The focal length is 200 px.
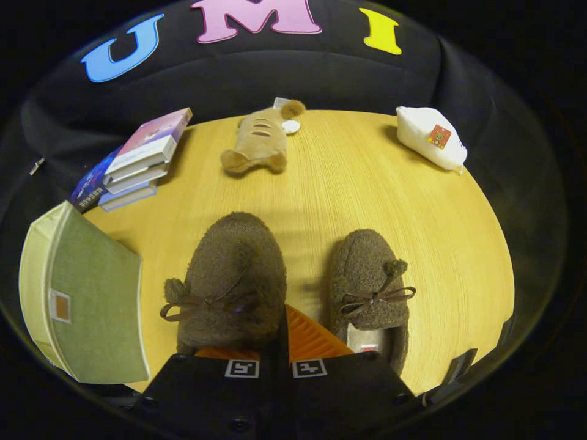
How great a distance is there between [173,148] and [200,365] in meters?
0.42

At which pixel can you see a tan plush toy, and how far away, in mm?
(258, 143), 328 mm

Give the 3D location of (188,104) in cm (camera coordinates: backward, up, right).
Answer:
(-48.2, 43.8, -32.9)

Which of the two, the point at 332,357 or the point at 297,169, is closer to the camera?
the point at 332,357

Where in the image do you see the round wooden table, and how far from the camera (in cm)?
[429, 201], 30.8 cm

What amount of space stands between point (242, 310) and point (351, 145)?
1.395ft

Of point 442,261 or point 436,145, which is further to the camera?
point 436,145

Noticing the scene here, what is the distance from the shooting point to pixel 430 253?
0.832 ft

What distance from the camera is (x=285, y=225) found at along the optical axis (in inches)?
11.65

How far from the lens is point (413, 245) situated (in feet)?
0.86

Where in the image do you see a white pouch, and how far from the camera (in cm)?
[429,143], 31.9 cm

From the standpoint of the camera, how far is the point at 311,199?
32.2cm

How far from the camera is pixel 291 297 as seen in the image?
0.23 meters

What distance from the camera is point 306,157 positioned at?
0.38 metres

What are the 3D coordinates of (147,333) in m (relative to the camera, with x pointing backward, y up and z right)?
(-0.194, -0.197, -0.217)

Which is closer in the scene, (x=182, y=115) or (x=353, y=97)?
(x=182, y=115)

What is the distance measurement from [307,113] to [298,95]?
0.10 meters

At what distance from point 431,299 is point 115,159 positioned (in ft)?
2.17

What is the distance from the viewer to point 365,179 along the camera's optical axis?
1.122ft

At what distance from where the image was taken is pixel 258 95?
507 millimetres
